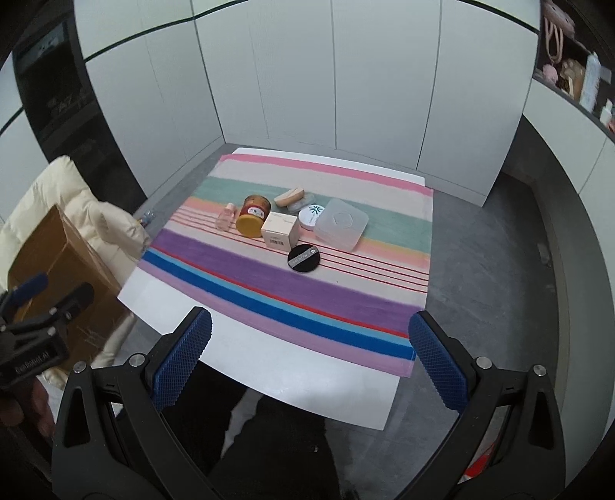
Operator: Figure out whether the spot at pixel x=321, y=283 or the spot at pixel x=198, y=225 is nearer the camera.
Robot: The spot at pixel x=321, y=283.
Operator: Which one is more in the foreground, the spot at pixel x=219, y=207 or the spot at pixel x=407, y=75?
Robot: The spot at pixel x=219, y=207.
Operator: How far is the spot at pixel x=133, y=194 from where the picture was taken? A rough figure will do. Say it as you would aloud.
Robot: One hundred nine centimetres.
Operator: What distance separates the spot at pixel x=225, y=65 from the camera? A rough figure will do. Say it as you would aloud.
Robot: One hundred nine centimetres.
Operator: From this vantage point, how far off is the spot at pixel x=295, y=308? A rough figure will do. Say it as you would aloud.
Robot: Thirty-five centimetres.
